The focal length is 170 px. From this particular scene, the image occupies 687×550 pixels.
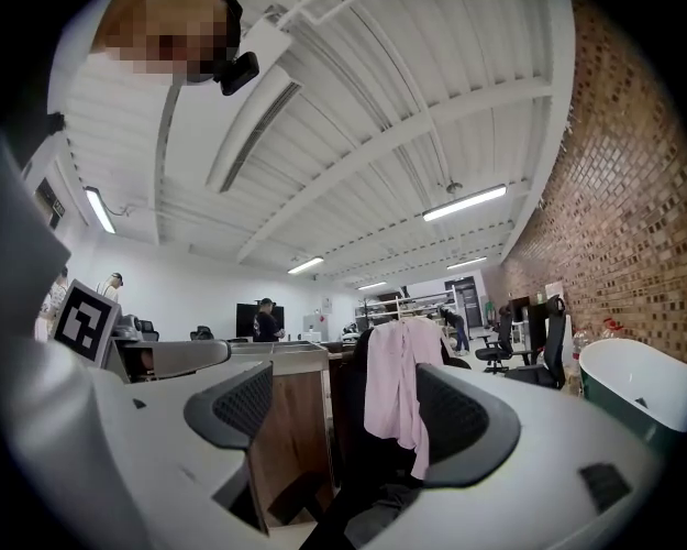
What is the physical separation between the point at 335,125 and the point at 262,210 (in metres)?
1.699

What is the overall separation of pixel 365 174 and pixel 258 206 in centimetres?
163.9

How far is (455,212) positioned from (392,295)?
3700mm

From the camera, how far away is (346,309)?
6.672 meters

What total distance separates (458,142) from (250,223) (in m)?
3.318

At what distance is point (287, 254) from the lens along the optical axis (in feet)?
13.363

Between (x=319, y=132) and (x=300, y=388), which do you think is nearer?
(x=300, y=388)

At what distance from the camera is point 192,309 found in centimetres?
278.3

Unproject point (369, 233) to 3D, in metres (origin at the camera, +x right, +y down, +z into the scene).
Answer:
(0.556, -0.873, 3.420)

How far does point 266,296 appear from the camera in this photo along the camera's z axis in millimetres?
4316

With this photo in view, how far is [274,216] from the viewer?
252.1 cm

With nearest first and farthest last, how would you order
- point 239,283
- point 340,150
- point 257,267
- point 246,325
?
point 340,150 < point 246,325 < point 239,283 < point 257,267

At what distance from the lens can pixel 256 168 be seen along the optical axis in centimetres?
165.6

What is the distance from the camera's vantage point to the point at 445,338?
505mm

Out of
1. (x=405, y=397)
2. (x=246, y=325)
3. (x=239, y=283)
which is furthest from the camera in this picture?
(x=239, y=283)

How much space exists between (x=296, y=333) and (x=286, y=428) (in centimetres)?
463.2

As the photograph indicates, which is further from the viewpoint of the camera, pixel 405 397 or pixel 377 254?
pixel 377 254

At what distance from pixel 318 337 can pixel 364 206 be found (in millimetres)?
3274

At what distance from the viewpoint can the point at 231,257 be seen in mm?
3741

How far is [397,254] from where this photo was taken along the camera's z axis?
4566 mm

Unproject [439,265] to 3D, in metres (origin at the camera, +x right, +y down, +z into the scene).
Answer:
(3.016, -0.309, 4.791)

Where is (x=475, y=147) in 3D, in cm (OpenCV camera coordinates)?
(157.2, -154.2, 138.3)

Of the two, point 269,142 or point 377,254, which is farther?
point 377,254
